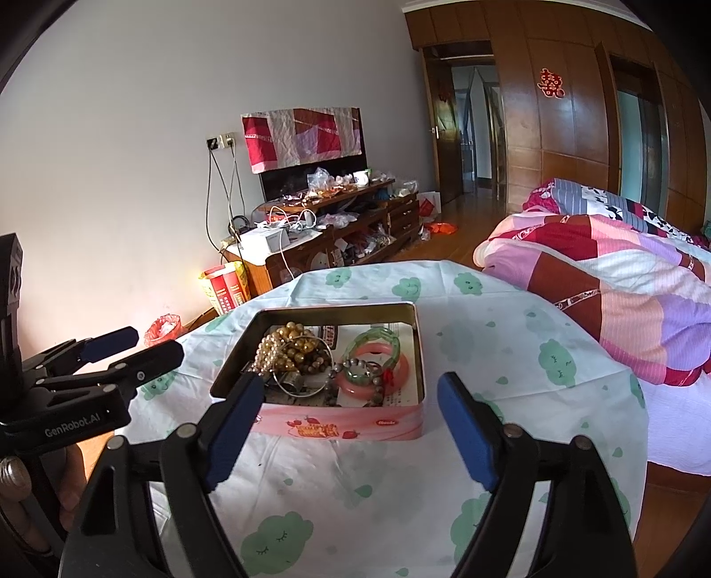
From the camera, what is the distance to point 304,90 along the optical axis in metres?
1.443

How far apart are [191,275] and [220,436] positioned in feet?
5.156

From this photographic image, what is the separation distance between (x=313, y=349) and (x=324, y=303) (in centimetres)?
12.2

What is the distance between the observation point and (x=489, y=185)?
395.4cm

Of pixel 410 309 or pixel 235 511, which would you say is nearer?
pixel 235 511

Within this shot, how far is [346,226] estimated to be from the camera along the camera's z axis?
1528mm

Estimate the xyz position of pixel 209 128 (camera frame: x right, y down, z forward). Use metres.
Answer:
(-0.769, -0.977, 1.153)

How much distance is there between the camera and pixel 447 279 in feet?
1.338

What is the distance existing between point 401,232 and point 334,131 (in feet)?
2.956

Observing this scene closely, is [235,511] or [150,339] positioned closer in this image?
[235,511]

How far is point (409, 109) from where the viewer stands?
2250 mm

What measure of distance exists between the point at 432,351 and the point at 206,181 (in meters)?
1.498

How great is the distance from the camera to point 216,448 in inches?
2.55

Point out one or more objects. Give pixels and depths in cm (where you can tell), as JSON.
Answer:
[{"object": "pink bangle", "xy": [402, 371]}, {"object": "bench", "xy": [356, 489], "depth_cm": 17.8}, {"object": "green bangle", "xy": [374, 336]}, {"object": "small bead bracelet", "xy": [362, 369]}]

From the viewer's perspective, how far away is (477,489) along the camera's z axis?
6.10 inches

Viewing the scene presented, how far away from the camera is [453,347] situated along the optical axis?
29.5 cm

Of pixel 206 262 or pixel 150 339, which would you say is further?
pixel 206 262

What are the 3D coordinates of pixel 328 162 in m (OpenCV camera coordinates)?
(-0.121, -0.932, 1.637)
